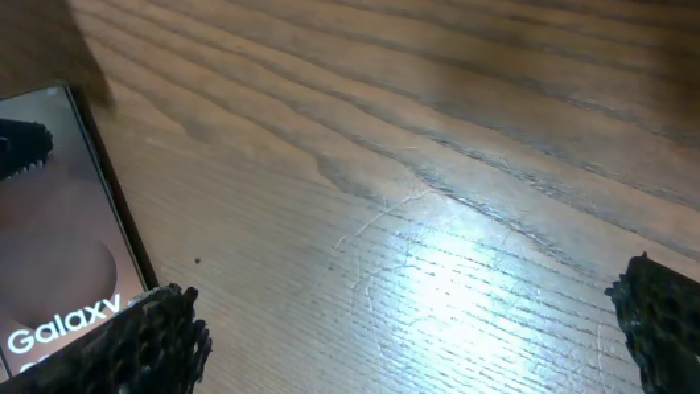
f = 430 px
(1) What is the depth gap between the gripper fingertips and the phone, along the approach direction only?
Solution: 107 mm.
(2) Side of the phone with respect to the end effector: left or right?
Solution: Left.
